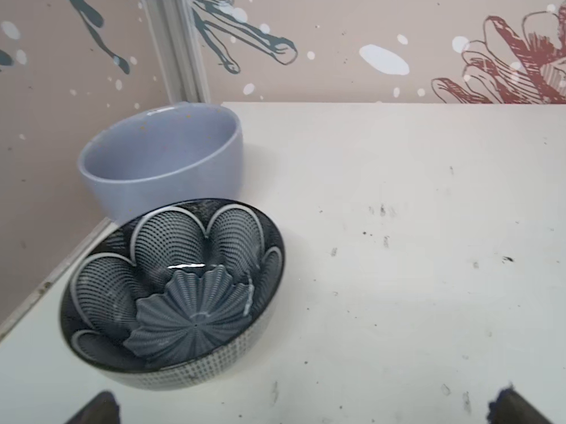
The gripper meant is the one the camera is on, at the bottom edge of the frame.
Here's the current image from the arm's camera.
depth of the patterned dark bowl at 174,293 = 23.9 cm
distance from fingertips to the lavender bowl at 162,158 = 28.2 cm
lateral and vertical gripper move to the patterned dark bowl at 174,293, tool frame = left: 7.8 cm, down: 7.4 cm
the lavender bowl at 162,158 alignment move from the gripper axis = left: 12.0 cm, down: 4.1 cm
